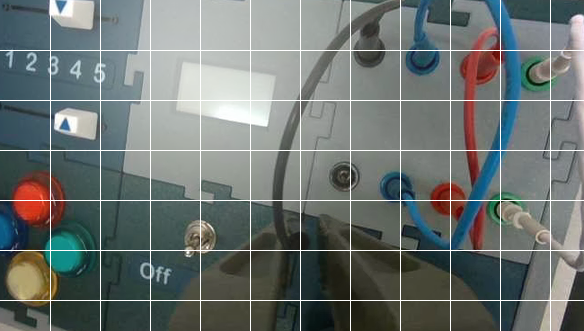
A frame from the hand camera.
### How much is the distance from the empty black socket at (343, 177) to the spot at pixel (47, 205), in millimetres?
About 160mm.

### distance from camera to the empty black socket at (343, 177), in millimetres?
About 175mm.

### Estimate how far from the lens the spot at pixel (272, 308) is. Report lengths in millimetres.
About 76mm.

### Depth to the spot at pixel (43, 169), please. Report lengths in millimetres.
About 210mm.

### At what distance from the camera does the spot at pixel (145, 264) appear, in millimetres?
About 202mm.

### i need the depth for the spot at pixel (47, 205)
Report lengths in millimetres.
About 204mm.

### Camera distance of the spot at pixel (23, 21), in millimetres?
About 203mm.

